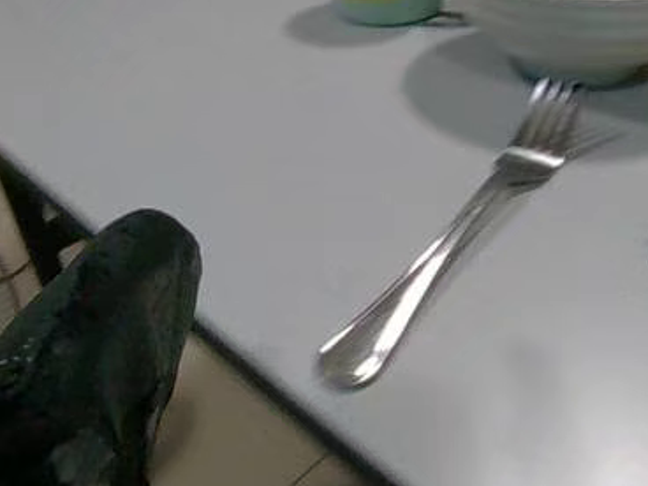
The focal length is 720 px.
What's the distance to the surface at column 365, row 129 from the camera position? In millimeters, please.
370
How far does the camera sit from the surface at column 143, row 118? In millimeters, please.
400
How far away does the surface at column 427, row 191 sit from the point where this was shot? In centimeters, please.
32.0
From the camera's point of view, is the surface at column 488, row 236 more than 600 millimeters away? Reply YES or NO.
NO
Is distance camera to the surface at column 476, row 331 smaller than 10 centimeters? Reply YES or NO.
NO
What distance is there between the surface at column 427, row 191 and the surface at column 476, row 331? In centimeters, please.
8.7
